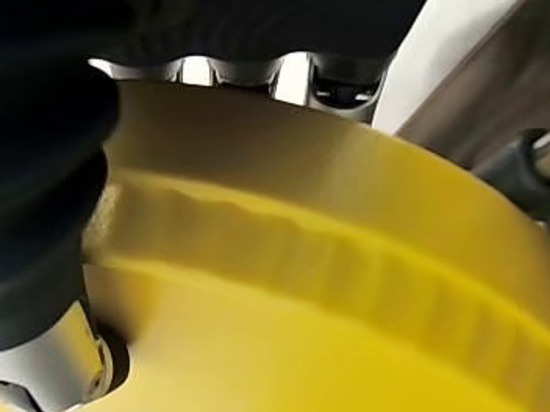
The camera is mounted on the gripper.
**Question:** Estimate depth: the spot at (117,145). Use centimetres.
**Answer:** 8.8

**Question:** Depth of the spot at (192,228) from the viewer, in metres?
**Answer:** 0.083

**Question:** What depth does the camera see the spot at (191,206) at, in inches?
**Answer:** 3.3

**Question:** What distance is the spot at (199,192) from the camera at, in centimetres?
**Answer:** 8.4

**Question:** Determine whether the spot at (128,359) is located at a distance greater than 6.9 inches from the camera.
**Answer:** No

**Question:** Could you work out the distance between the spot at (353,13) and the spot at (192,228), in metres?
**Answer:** 0.042

